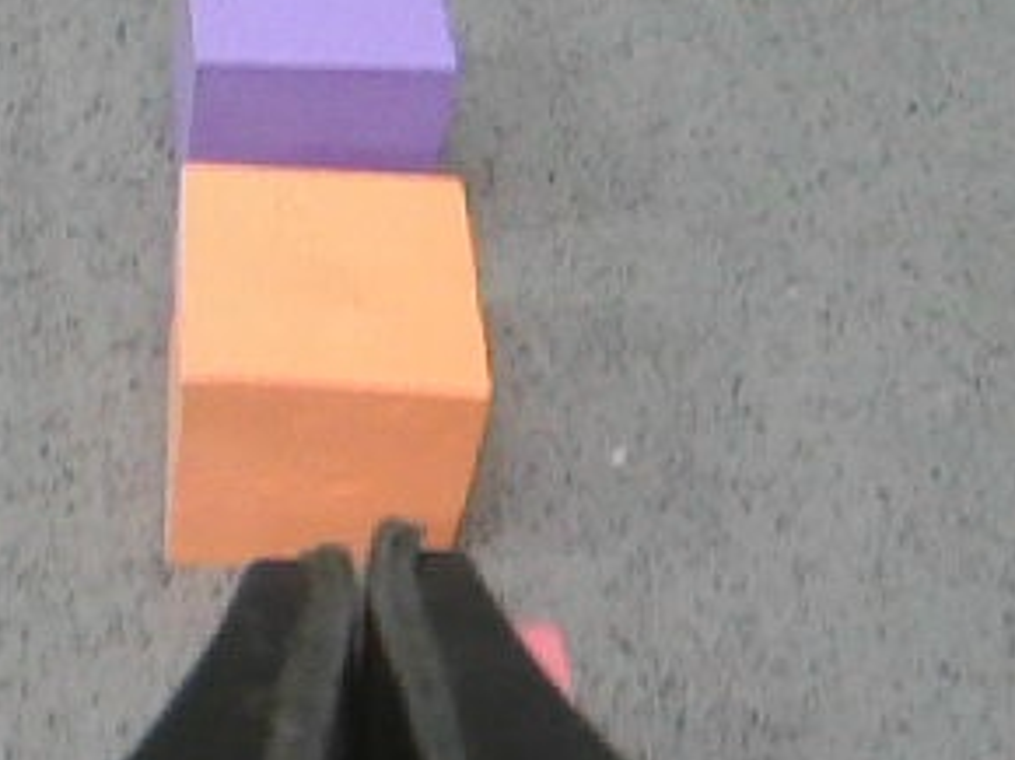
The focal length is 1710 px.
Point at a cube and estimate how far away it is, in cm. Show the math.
Pixel: (334, 383)
Opposite edges: (172, 362), (486, 373)
Size in the image = sqrt((486 - 172)^2 + (373 - 362)^2) = 314 px
Actual size: about 6.0 cm
Depth = focal length * actual size / size in the image = 1710 * 6.0 / 314 = 32.7 cm
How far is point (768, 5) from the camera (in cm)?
52.8
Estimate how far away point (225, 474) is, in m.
0.336
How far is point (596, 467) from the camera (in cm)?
39.4
